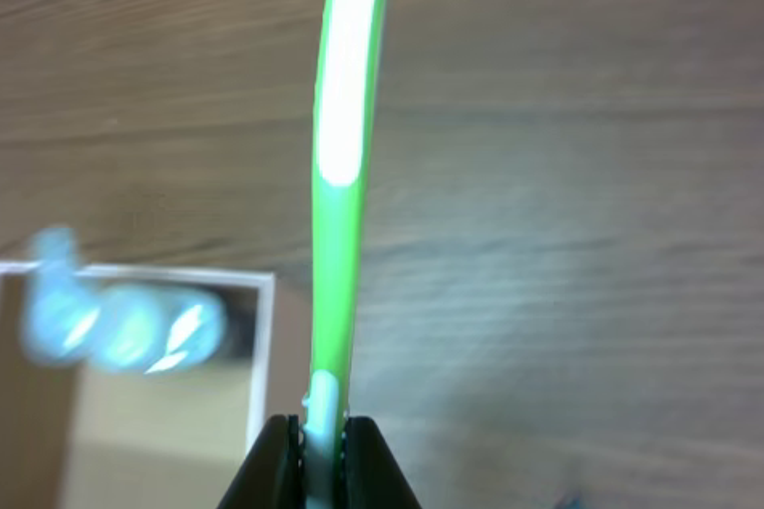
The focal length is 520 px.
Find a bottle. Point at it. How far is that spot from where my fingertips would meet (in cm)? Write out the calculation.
Where the fingertips would meet: at (316, 449), depth ≈ 9.5 cm
Bottle: at (142, 326), depth ≈ 24.7 cm
Forward = object depth - fingertip depth = 24.7 - 9.5 = 15.2 cm
Right of the fingertips ≈ -8.3 cm
Down from the fingertips ≈ -0.2 cm
Straight-line distance = √(forward² + right² + down²) = √(15.2² + (-8.3)² + (-0.2)²) = 17.3 cm
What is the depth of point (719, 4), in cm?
33.7
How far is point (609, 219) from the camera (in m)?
0.328
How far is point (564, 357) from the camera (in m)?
0.319
